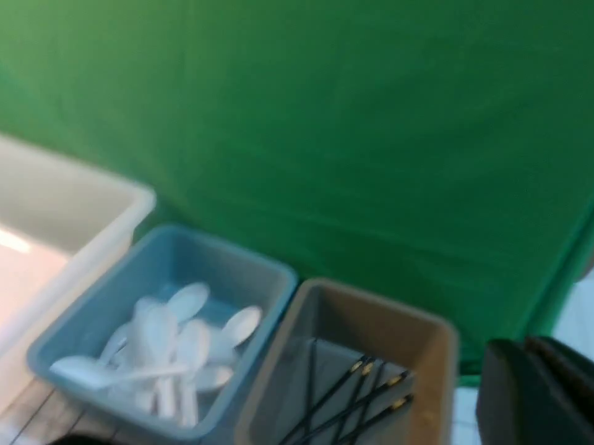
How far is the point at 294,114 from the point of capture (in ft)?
2.273

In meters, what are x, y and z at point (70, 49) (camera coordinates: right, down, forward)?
(-0.291, -0.223, 0.742)

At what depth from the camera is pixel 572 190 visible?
2.100ft

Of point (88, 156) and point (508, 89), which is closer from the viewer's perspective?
point (508, 89)

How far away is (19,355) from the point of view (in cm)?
62.4

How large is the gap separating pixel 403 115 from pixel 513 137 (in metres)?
0.127

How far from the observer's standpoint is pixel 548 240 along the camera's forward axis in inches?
26.78

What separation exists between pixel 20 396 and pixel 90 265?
0.561ft

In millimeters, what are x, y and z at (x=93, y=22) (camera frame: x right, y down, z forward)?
(-251, -248, 713)

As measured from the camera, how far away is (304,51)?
0.650m

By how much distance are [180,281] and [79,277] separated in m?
0.208

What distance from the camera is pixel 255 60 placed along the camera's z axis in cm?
67.3

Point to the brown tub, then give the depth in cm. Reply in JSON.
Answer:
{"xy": [342, 347], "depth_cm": 82.1}

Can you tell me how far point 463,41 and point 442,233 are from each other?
0.789ft

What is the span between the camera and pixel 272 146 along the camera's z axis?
0.724 metres

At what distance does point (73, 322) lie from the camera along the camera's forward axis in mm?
668
